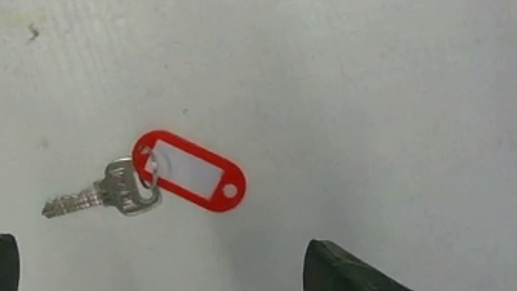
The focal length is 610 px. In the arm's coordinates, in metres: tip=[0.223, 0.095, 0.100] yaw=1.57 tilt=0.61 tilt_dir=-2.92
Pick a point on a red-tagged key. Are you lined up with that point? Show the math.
Red-tagged key: at (188, 171)
Spot straight below the gripper: (202, 154)
Error right in the image ≈ -0.005 m
Error up in the image ≈ -0.007 m
Image right, in the arm's axes = (cos(yaw), sin(yaw)) = (cos(1.57), sin(1.57)) = (0.001, 1.000)
Image up, in the arm's axes = (-sin(yaw), cos(yaw)) = (-1.000, 0.001)
Move = error right · image right + error up · image up = -0.005 · (0.001, 1.000) + (-0.007) · (-1.000, 0.001) = (0.007, -0.005) m
Goal = tip + move = (0.223, 0.095) + (0.007, -0.005) = (0.230, 0.090) m
Length of the move = √(0.007² + (-0.005)²) = 0.009 m
Lined up (within 0.02 m)? 0.009 < 0.02, so yes
